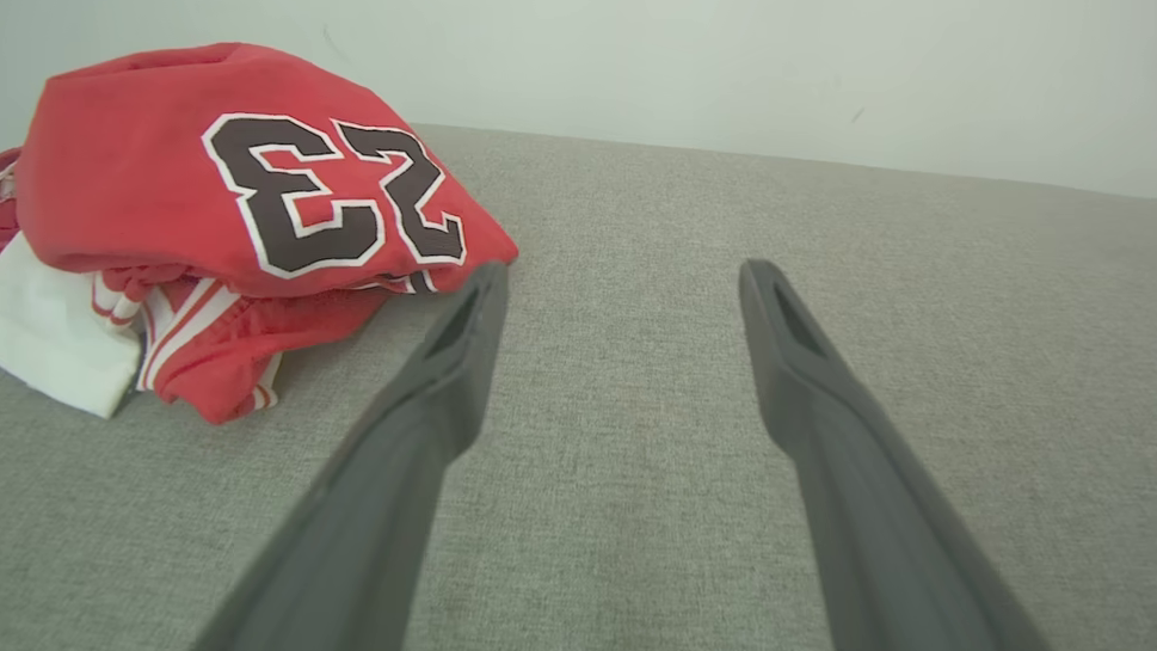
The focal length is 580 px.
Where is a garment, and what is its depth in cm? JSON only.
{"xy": [220, 182], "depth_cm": 19.9}
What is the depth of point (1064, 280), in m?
0.338
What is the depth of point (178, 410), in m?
0.223
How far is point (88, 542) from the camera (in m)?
0.182
